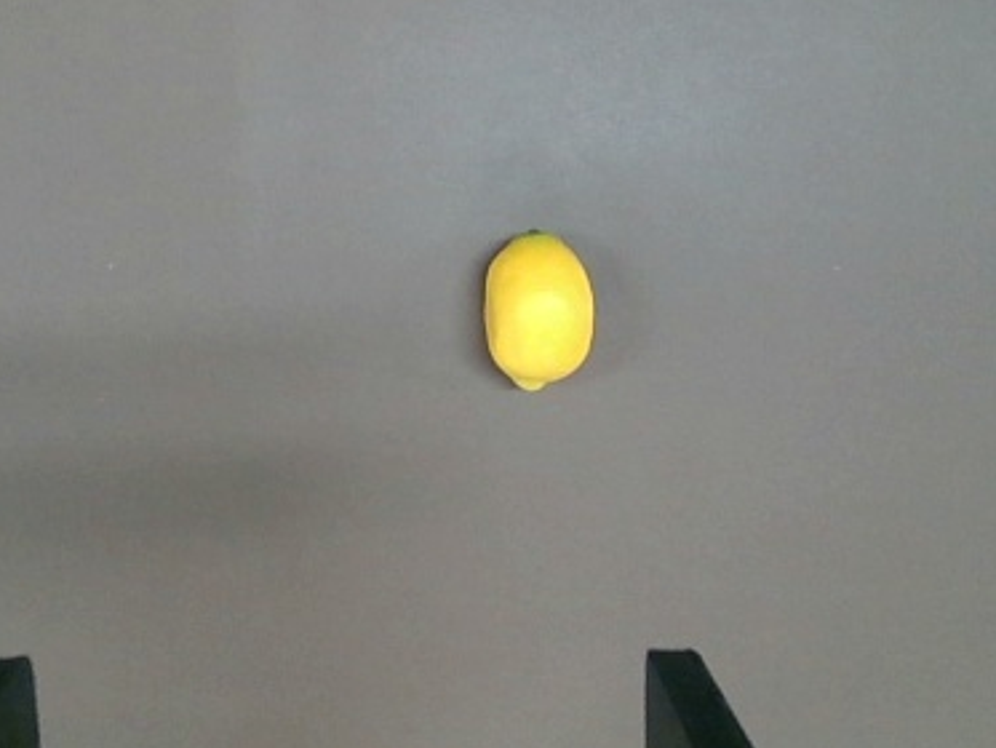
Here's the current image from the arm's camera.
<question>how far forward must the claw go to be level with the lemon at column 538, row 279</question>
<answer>Something like 420mm.</answer>
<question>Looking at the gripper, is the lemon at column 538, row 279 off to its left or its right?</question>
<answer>From what I can see, right.</answer>
